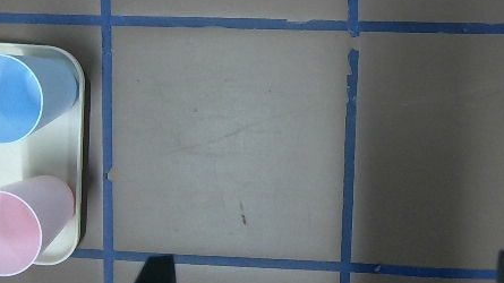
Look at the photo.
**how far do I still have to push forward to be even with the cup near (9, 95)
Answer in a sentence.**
It's 33.6 cm.

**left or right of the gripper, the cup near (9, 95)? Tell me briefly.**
Left, as far as I can tell.

